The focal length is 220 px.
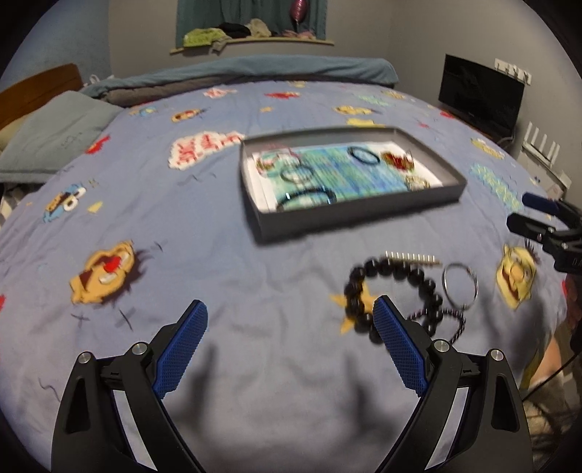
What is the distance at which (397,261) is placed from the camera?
18.8 cm

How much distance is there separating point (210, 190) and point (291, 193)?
10.6cm

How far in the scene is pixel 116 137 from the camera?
44.9cm

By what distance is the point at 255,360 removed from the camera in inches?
5.37

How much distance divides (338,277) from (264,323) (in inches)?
2.84

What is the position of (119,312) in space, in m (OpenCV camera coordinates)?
(-0.148, 0.062, 0.143)

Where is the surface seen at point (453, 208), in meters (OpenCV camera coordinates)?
(0.221, -0.043, 0.245)

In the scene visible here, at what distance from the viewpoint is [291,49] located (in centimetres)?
162.5

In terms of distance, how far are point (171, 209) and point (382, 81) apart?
1341 millimetres

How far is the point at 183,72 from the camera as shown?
31.06 inches

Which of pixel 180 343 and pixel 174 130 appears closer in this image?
pixel 180 343

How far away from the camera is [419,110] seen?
0.65m

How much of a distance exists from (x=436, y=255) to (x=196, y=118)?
2.043 ft

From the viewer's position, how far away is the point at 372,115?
1.731 feet

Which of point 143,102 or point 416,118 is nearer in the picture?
point 416,118

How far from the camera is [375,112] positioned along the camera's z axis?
0.56 m

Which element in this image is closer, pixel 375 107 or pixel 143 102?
pixel 375 107
